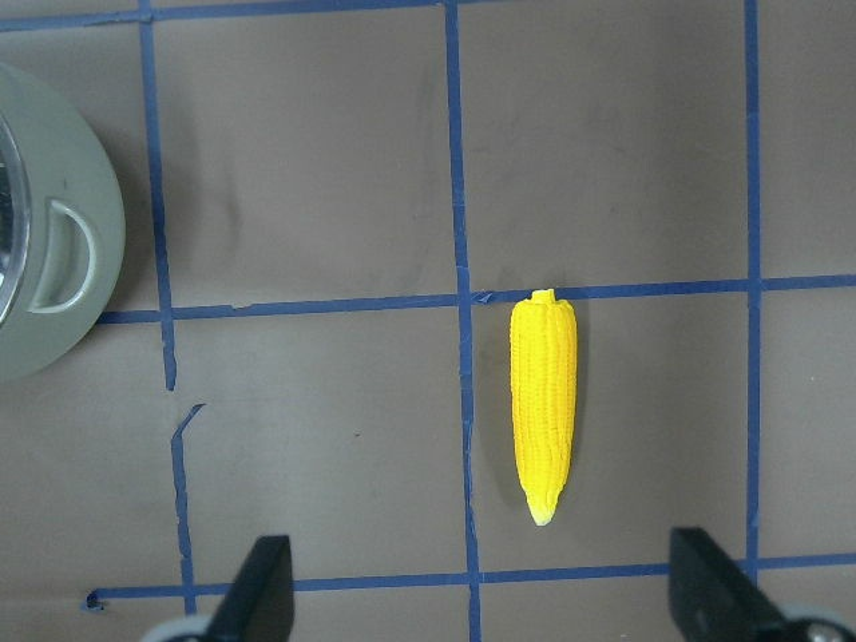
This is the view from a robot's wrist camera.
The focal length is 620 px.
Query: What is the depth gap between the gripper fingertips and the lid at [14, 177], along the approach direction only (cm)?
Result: approx. 21.7 cm
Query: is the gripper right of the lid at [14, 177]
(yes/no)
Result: yes
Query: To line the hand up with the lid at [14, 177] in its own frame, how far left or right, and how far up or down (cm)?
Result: left 26.1 cm / up 12.2 cm
